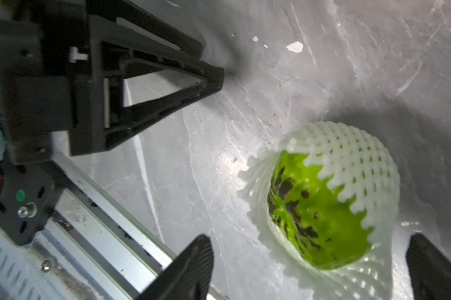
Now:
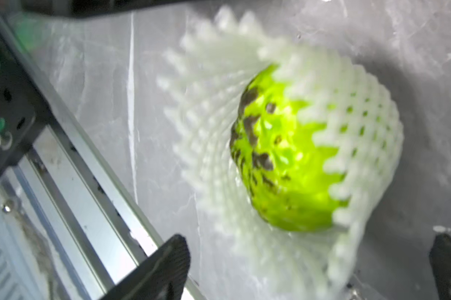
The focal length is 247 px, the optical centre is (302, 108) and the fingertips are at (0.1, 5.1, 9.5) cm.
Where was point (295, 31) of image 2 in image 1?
[276, 81]
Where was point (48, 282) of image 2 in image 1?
out of view
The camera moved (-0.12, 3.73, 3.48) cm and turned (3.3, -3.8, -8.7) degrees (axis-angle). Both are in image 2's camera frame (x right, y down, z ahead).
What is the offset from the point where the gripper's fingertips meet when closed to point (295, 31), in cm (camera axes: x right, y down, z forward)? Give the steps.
Match in image 1: (276, 81)
Lens distortion: small
With the camera's turn undone = (276, 81) rotated by (-3.3, 3.8, 8.7) degrees = (296, 93)
Shift in y = 93 − 31 = 62 px
Pixels from centre = 93 − 108 = -15 px
Depth = (focal length × move down − pixels from centre × move ahead) ÷ shift = (247 × 3.73 − (-15) × 3.48) ÷ 62 = (921.31 − (-52.2)) ÷ 62 = 973.51 ÷ 62 = 15.7 cm
Right of the camera ≈ -0.4 cm
Down from the camera ≈ -4.5 cm
Offset = (right, down, depth) − fingertips = (-0.4, -4.5, 15.7) − (0.1, 5.1, 9.5) = (-0.5, -9.6, 6.2) cm
Between the fingers? no
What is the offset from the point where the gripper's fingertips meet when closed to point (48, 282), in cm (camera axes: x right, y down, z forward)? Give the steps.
Match in image 1: out of view, so can't triangulate
Depth by eye ≈ 18.1 cm
Right of the camera ≈ -18.6 cm
Down from the camera ≈ 12.0 cm
Offset = (right, down, depth) − fingertips = (-18.6, 12.0, 18.1) − (0.1, 5.1, 9.5) = (-18.7, 6.9, 8.6) cm
Between the fingers? no
